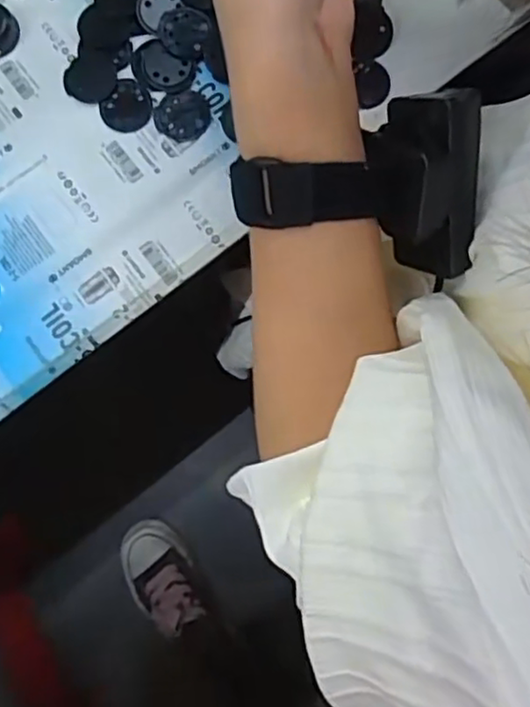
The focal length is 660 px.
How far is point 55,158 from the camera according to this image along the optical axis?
0.349 meters

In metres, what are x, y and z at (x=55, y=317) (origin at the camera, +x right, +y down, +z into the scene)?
(-0.111, -0.020, 0.346)

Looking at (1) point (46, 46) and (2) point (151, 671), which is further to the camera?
(2) point (151, 671)

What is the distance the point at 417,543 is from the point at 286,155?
0.128m

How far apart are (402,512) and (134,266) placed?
20.1 centimetres

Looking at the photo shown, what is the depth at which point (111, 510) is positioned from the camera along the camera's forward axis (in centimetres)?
105.7

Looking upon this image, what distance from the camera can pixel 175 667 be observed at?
0.987 metres

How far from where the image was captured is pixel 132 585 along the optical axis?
1.016 meters

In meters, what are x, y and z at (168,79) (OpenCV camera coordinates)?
(-0.054, -0.154, 0.347)

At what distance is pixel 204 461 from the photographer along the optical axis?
108.1cm

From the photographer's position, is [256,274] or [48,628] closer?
[256,274]

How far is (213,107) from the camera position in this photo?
352 mm

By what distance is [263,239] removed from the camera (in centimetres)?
23.6

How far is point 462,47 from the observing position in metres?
0.359

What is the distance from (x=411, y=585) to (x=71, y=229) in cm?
24.6

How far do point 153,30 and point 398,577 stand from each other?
0.300 metres

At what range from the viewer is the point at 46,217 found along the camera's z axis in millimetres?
348

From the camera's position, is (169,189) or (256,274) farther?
(169,189)

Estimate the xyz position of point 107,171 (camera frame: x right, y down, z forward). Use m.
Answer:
(-0.088, -0.102, 0.351)

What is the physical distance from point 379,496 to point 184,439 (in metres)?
0.875

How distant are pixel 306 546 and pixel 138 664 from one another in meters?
0.845

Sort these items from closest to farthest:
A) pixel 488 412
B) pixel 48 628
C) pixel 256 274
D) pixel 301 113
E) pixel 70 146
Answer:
pixel 488 412
pixel 301 113
pixel 256 274
pixel 70 146
pixel 48 628

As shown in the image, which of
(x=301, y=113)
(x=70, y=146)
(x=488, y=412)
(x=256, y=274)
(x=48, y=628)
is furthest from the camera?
(x=48, y=628)
